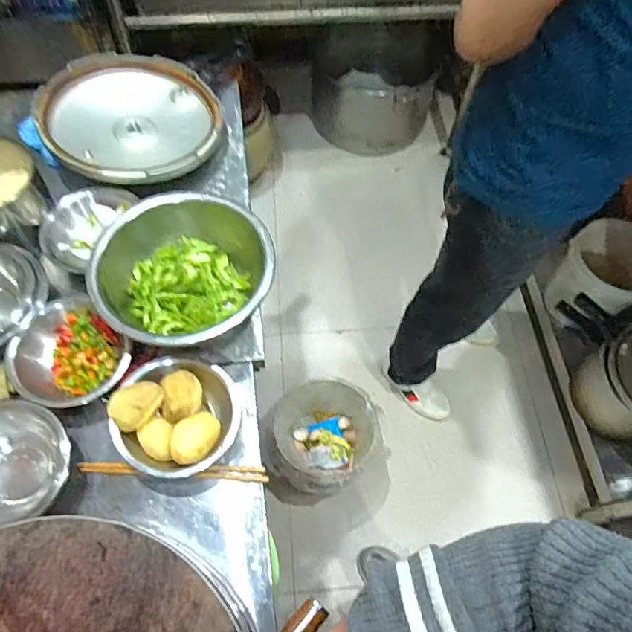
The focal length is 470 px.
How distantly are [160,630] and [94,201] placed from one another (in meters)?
0.583

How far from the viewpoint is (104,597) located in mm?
421

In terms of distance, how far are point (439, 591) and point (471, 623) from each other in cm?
2.4

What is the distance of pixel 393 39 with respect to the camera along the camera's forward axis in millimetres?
1711

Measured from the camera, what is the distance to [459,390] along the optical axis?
57.87 inches

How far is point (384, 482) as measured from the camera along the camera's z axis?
1.315 meters

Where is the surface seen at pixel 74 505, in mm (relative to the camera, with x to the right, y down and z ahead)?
(-293, 234, 537)

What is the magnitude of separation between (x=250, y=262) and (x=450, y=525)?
101.5cm

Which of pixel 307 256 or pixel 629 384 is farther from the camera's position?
pixel 307 256

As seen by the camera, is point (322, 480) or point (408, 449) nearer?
point (322, 480)

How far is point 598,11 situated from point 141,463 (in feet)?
2.513

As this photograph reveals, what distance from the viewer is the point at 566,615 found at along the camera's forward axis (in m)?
0.205

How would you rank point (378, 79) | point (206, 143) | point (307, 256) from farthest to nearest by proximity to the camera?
point (378, 79), point (307, 256), point (206, 143)

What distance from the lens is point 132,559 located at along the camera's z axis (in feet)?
1.447

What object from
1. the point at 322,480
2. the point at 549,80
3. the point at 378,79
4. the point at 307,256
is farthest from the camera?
the point at 378,79

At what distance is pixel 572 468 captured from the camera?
4.458ft

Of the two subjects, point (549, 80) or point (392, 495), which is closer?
point (549, 80)

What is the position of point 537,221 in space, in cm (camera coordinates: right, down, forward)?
(37.3, -14.8, 81.6)

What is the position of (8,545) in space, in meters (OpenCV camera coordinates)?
(-0.311, 0.234, 0.442)

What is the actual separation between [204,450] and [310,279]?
3.694 ft

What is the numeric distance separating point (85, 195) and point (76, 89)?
20.1 centimetres

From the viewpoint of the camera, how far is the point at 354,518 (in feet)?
4.059

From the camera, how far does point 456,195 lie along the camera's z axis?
0.916 metres
